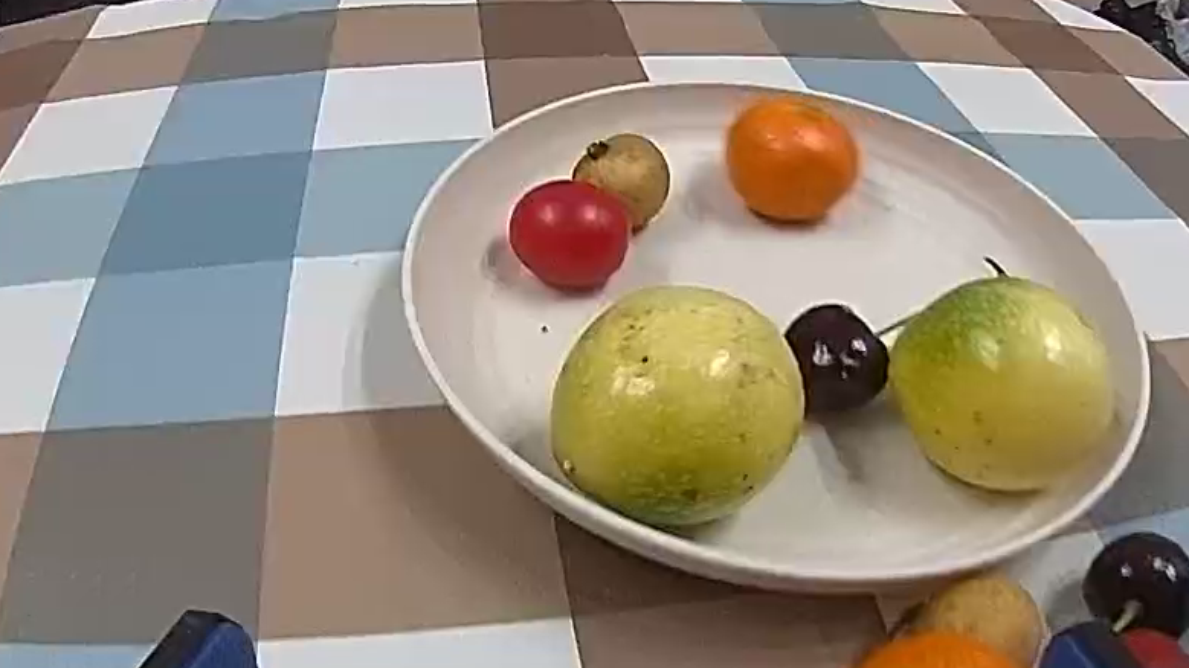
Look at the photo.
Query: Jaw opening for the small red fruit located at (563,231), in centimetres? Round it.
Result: about 4 centimetres
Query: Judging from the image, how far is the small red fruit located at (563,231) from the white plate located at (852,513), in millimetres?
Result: about 119 millimetres
